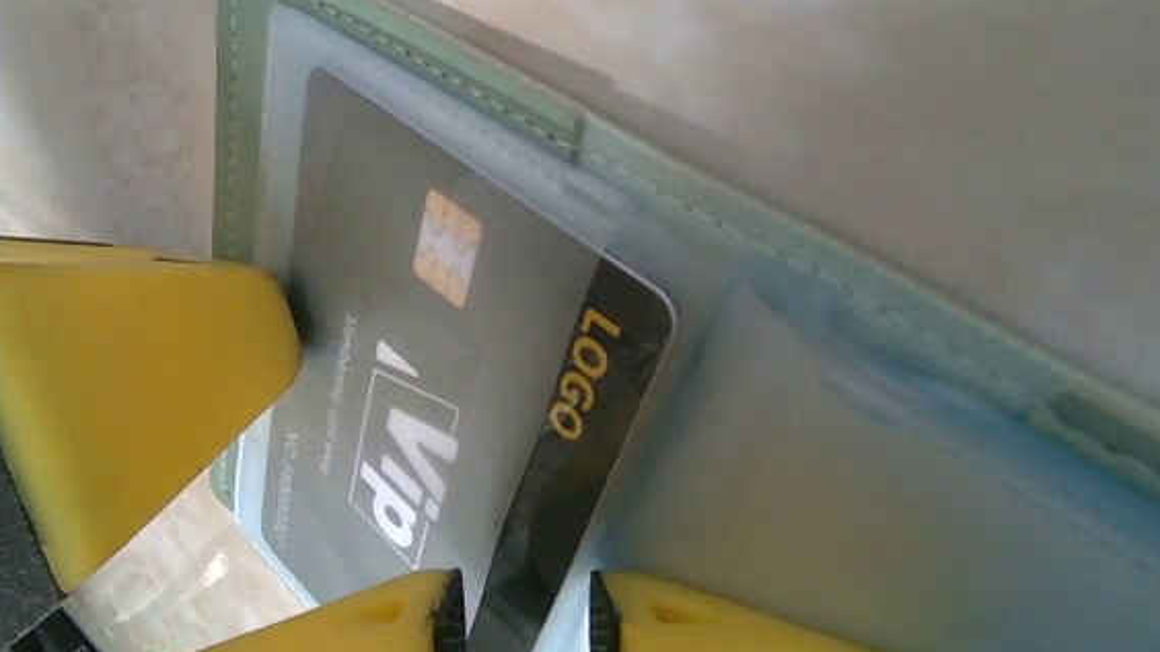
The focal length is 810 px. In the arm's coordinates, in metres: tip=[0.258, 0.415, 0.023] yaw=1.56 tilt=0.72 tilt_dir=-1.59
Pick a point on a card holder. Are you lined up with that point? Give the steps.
Card holder: at (860, 463)
Where the gripper would land if lowered vertically: (551, 589)
Error right in the picture: about 0.030 m
Error up in the picture: about 0.029 m
Picture right, in the arm's axes = (cos(yaw), sin(yaw)) = (cos(1.56), sin(1.56)) = (0.011, 1.000)
Picture up, in the arm's axes = (-sin(yaw), cos(yaw)) = (-1.000, 0.011)
Move = error right * picture right + error up * picture up = 0.030 * (0.011, 1.000) + 0.029 * (-1.000, 0.011) = (-0.029, 0.030) m
New position = tip + move = (0.258, 0.415) + (-0.029, 0.030) = (0.229, 0.445) m
Distance to move = sqrt((-0.029)^2 + 0.030^2) = 0.042 m
Lined up (within 0.02 m)? 0.042 >= 0.02, so no
